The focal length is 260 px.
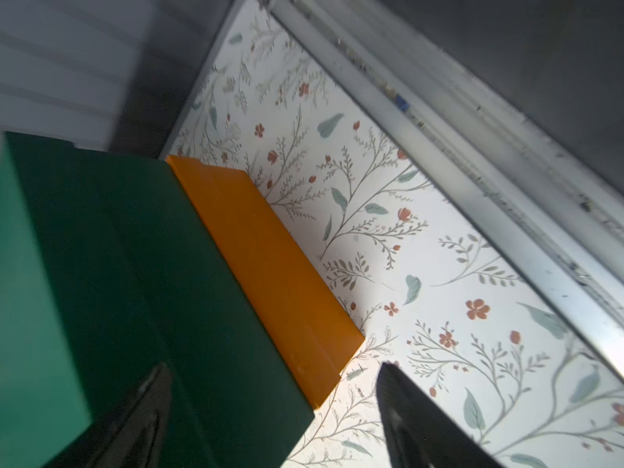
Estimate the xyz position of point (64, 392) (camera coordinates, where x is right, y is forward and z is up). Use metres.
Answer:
(-0.116, 0.110, -0.070)

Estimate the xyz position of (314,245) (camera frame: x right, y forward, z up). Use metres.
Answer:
(0.001, 0.311, -0.012)

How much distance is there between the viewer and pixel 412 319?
26.5 cm

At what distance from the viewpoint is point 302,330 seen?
22.4 centimetres

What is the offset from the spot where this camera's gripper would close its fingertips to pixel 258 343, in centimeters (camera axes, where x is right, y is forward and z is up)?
(-2.7, 9.0, -2.3)

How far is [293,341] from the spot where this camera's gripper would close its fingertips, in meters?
0.117

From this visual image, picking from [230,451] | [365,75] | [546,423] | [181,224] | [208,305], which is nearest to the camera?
[230,451]

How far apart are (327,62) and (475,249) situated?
0.751 ft

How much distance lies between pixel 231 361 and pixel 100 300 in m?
0.082

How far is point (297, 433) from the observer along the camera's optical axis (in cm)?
16.5

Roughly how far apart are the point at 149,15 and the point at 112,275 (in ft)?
1.204

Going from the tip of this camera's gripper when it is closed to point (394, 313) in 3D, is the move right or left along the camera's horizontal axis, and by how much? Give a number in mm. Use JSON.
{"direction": "right", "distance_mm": 91}

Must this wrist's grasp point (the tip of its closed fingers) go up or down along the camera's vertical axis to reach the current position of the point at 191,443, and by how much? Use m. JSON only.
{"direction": "down", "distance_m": 0.044}

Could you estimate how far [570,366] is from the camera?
217 mm

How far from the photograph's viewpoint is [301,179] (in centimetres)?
31.3

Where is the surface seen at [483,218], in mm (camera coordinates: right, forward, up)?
(143, 245, 12)

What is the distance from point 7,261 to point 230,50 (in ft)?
1.131

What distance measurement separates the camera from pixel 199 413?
130 mm

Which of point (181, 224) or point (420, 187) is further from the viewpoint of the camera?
point (420, 187)

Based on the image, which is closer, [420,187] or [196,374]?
[196,374]

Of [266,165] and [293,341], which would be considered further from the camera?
[266,165]

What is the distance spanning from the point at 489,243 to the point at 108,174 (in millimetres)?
308

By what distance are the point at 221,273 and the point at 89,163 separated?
0.408 ft

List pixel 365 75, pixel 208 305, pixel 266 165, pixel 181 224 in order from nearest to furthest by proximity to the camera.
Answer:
1. pixel 208 305
2. pixel 181 224
3. pixel 365 75
4. pixel 266 165

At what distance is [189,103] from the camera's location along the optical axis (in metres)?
0.407

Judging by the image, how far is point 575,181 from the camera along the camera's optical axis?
0.765 feet

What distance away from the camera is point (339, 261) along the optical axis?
0.297 metres
